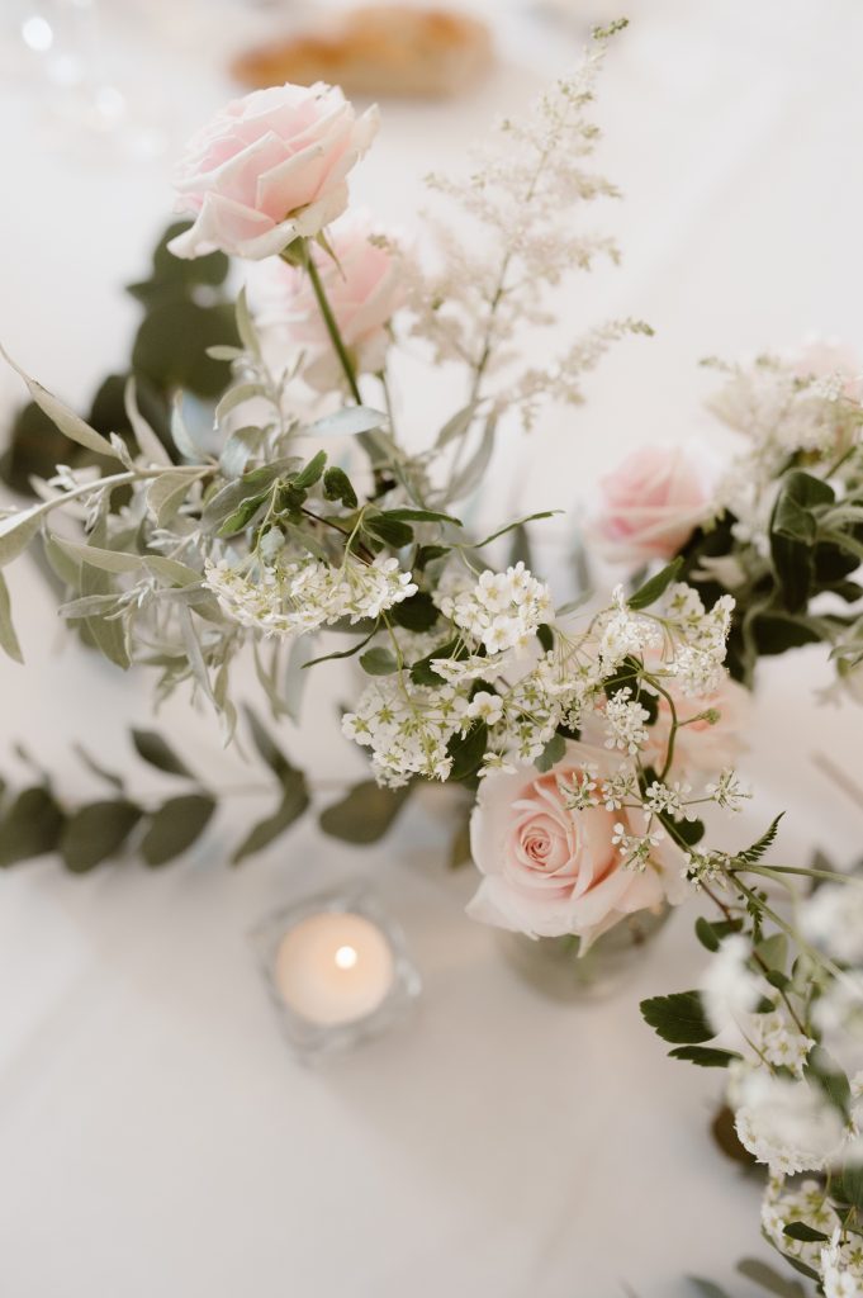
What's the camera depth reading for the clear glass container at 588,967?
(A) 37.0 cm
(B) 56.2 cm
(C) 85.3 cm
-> B
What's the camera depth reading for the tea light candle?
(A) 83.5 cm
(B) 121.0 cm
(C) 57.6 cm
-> C
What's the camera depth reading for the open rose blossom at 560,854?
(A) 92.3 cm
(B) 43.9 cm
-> B
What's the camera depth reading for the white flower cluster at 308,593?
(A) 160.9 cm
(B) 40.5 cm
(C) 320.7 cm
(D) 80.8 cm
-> B
